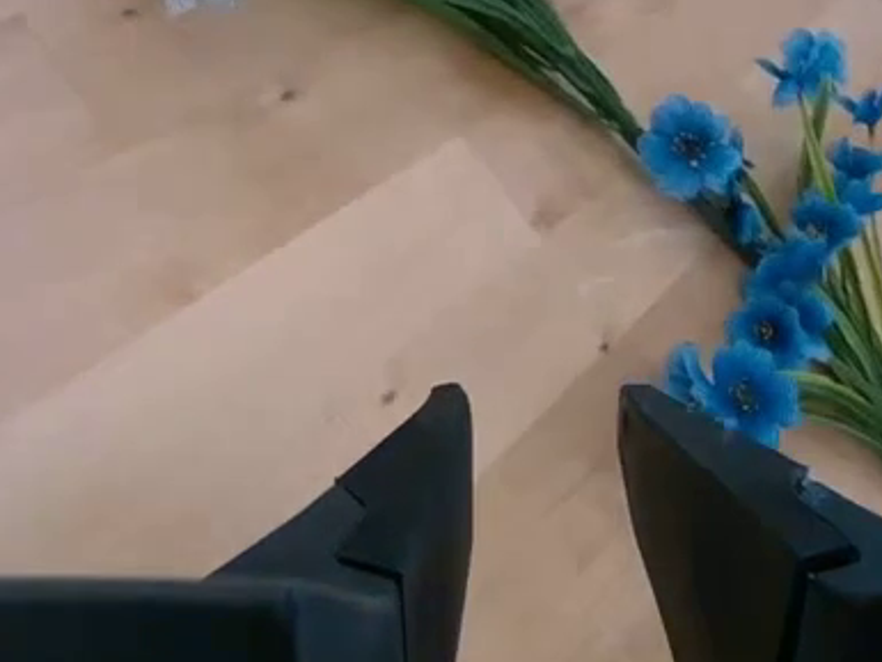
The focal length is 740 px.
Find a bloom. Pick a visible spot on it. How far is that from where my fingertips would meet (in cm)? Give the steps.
Where the fingertips would meet: at (542, 430), depth ~ 11.0 cm
Bloom: at (688, 147), depth ~ 28.3 cm
Ahead = object depth - fingertip depth = 28.3 - 11.0 = 17.3 cm
Right of the fingertips ~ 7.2 cm
Down from the fingertips ~ -7.7 cm
Distance = sqrt(ahead**2 + right**2 + down**2) = sqrt(17.3**2 + 7.2**2 + (-7.7)**2) = 20.3 cm
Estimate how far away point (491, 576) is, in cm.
23.6
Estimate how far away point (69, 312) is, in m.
0.20
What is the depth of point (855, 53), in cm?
40.8
